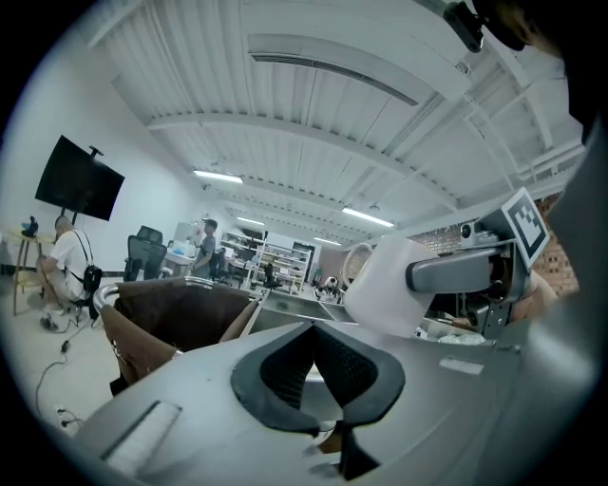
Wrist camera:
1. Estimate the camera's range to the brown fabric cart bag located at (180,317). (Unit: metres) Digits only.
0.366
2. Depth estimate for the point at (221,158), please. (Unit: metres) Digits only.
2.401
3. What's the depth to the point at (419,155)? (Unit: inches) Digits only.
53.4
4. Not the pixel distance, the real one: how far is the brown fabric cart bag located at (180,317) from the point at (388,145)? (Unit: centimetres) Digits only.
231.6
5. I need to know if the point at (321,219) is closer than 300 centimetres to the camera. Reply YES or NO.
NO
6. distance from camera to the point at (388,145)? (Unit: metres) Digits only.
1.428
